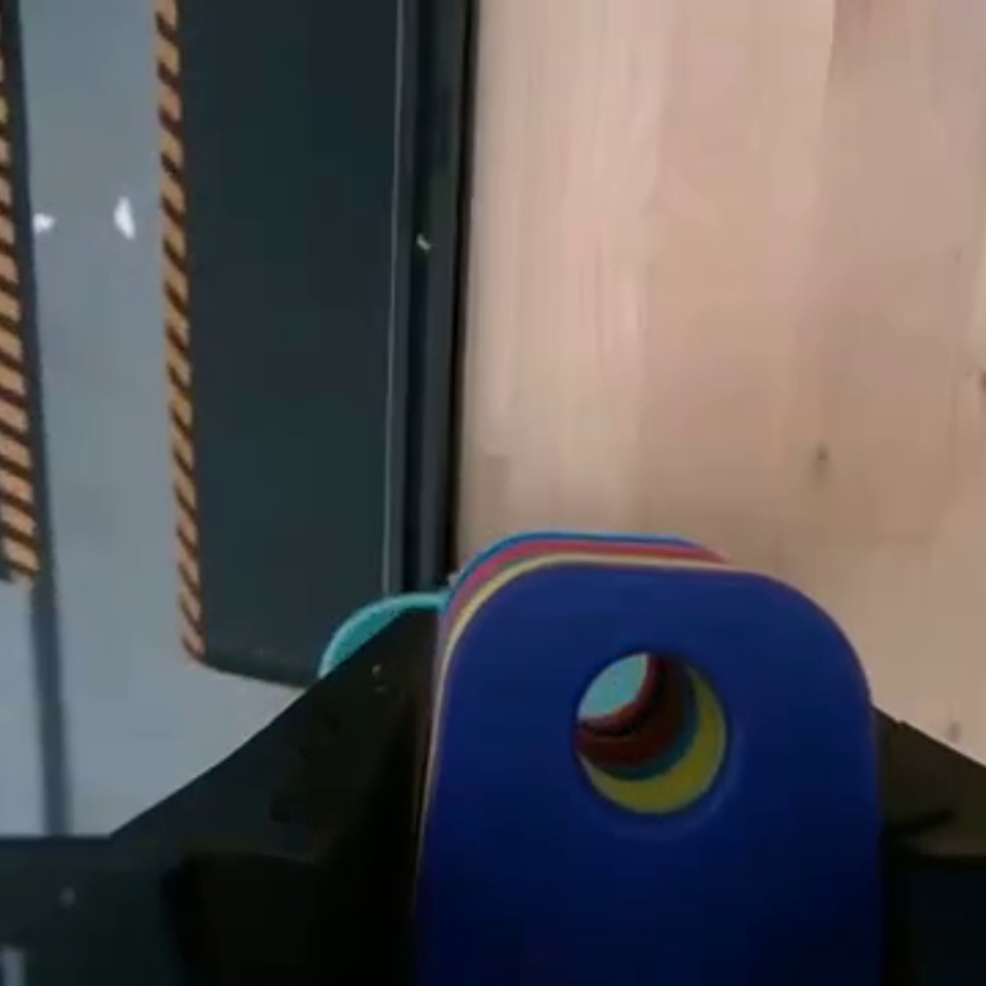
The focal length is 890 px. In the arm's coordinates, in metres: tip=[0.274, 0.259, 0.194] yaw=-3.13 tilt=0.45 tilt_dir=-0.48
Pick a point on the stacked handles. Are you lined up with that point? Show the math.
Stacked handles: pixel (510, 740)
Where the gripper would land: (762, 479)
Error right in the picture ≈ 0.010 m (measured parallel to the ground, though from here the point appears left of the landing spot)
Error up in the picture ≈ 0.008 m (measured parallel to the ground, though from here the point appears below the landing spot)
Picture right, in the arm's axes = (cos(yaw), sin(yaw)) = (cos(-3.13), sin(-3.13)) = (-1.000, -0.012)
Picture up, in the arm's axes = (-sin(yaw), cos(yaw)) = (0.012, -1.000)
Move = error right * picture right + error up * picture up = 0.010 * (-1.000, -0.012) + 0.008 * (0.012, -1.000) = (-0.010, -0.008) m
Target = tip + move = (0.274, 0.259) + (-0.010, -0.008) = (0.264, 0.251) m
Distance to move = sqrt((-0.010)^2 + (-0.008)^2) = 0.013 m
Lined up (within 0.02 m)? 0.013 < 0.02, so yes
